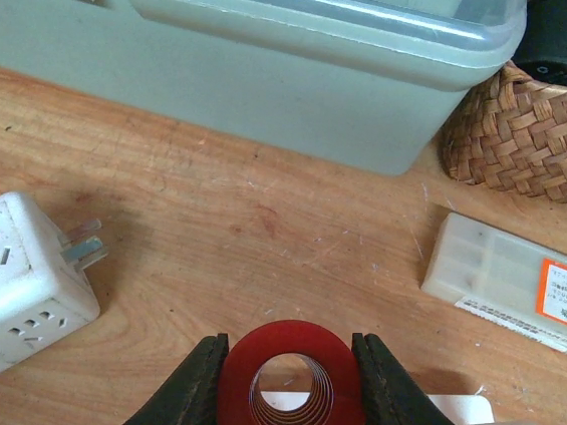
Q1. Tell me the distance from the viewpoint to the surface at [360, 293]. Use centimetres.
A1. 21.7 cm

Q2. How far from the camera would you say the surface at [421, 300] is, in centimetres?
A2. 21.6 cm

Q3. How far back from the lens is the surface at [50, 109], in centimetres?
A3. 27.5 cm

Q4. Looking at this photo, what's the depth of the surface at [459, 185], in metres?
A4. 0.256 m

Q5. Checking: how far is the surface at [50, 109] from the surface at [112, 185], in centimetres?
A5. 8.5 cm

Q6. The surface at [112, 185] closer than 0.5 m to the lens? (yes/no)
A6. yes

